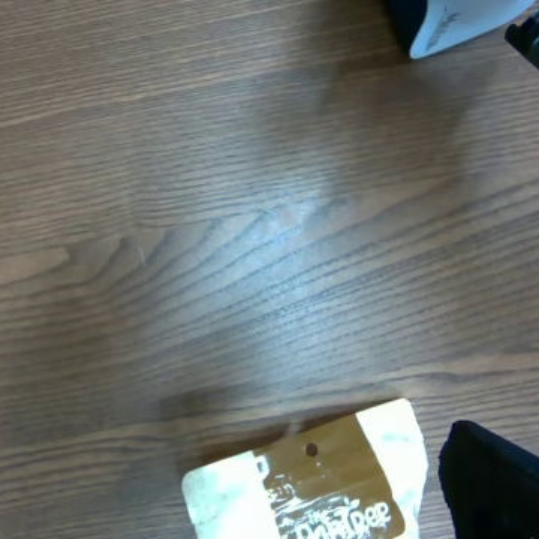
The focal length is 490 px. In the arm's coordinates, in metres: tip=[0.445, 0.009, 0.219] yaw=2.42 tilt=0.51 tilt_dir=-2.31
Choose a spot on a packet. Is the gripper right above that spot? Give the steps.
Packet: pixel (327, 485)
Going straight down, the gripper lands at: (201, 341)
Gap right in the image ≈ 0.071 m
Gap up in the image ≈ -0.076 m
Image right, in the arm's axes = (cos(yaw), sin(yaw)) = (cos(2.42), sin(2.42)) = (-0.751, 0.661)
Image up, in the arm's axes = (-sin(yaw), cos(yaw)) = (-0.661, -0.751)
Move = gap right × image right + gap up × image up = 0.071 × (-0.751, 0.661) + (-0.076) × (-0.661, -0.751) = (-0.003, 0.104) m
New position = tip + move = (0.445, 0.009) + (-0.003, 0.104) = (0.442, 0.113) m
Distance to move = √((-0.003)² + 0.104²) = 0.104 m
Lined up (within 0.02 m)? 0.104 ≥ 0.02, so no
